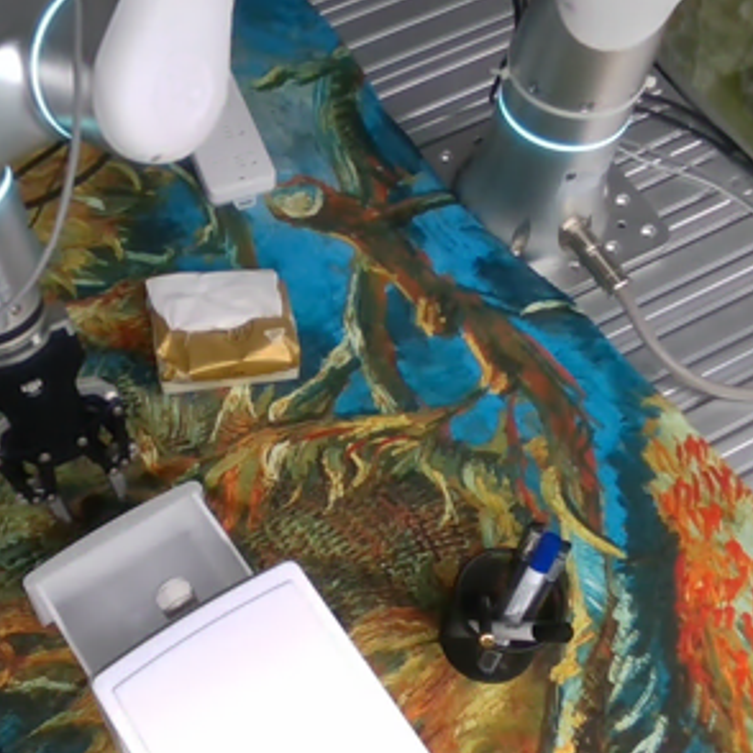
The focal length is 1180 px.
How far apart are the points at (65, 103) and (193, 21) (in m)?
0.092
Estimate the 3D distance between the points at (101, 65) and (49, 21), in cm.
5.9
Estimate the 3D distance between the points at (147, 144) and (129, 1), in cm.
8.1
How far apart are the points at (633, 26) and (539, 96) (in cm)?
11.1
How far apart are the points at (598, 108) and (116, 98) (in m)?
0.522
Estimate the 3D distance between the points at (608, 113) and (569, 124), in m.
0.034
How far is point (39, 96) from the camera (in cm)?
73.1
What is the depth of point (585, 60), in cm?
98.5
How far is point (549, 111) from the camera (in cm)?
104.7
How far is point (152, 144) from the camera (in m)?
0.709
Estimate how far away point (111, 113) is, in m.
0.691
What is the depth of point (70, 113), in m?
0.719
